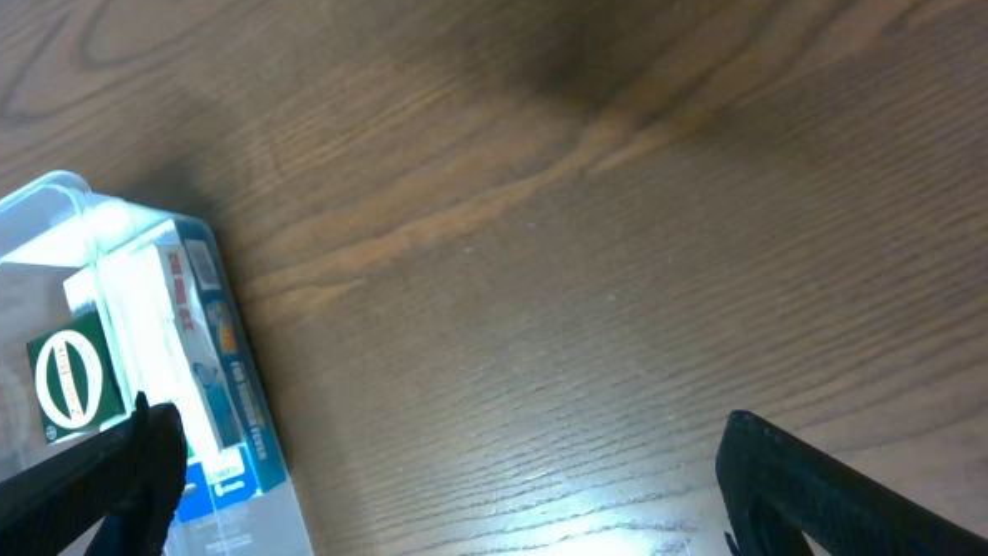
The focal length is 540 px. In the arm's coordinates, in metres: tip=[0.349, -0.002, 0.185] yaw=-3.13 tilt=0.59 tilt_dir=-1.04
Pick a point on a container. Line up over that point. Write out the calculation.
Container: at (59, 232)
Where the gripper would land: (570, 348)
Offset right in the picture ≈ -0.274 m
Offset up in the picture ≈ 0.060 m
Picture right, in the arm's axes = (cos(yaw), sin(yaw)) = (cos(-3.13), sin(-3.13)) = (-1.000, -0.012)
Picture up, in the arm's axes = (-sin(yaw), cos(yaw)) = (0.012, -1.000)
Move = offset right × picture right + offset up × picture up = -0.274 × (-1.000, -0.012) + 0.060 × (0.012, -1.000) = (0.275, -0.057) m
Target = tip + move = (0.349, -0.002) + (0.275, -0.057) = (0.624, -0.059) m
Distance to move = √(0.275² + (-0.057)²) = 0.281 m
Lined up before the move (within 0.02 m)? 0.281 ≥ 0.02, so no
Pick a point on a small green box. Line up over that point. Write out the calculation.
Small green box: at (77, 390)
Where the gripper would land: (570, 348)
Offset right in the picture ≈ -0.268 m
Offset up in the picture ≈ -0.030 m
Picture right, in the arm's axes = (cos(yaw), sin(yaw)) = (cos(-3.13), sin(-3.13)) = (-1.000, -0.012)
Picture up, in the arm's axes = (-sin(yaw), cos(yaw)) = (0.012, -1.000)
Move = offset right × picture right + offset up × picture up = -0.268 × (-1.000, -0.012) + (-0.030) × (0.012, -1.000) = (0.268, 0.033) m
Target = tip + move = (0.349, -0.002) + (0.268, 0.033) = (0.617, 0.031) m
Distance to move = √(0.268² + 0.033²) = 0.270 m
Lined up before the move (within 0.02 m)? 0.270 ≥ 0.02, so no
